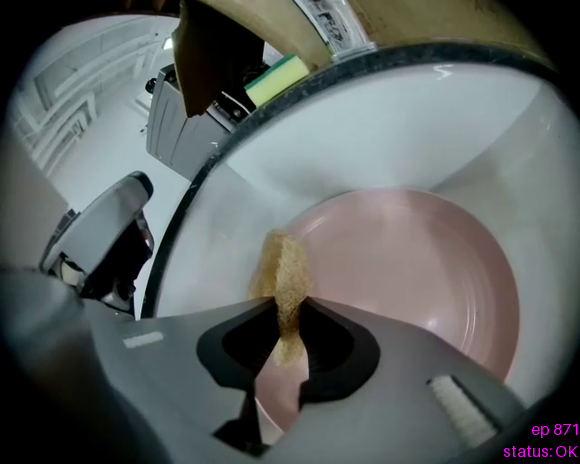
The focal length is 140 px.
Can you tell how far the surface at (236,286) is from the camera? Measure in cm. 17.5 centimetres.
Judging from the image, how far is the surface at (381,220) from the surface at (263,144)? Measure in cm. 16.6 centimetres.
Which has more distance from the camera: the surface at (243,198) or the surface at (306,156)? The surface at (243,198).
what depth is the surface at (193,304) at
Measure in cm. 14.5 centimetres.
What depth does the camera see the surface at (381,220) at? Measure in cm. 14.2 centimetres.
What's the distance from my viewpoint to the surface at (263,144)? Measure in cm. 14.8 centimetres.
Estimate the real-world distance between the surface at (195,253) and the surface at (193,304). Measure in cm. 6.8 centimetres.
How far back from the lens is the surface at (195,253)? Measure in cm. 15.8 centimetres.
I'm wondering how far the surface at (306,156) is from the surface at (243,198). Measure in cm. 11.4 centimetres.
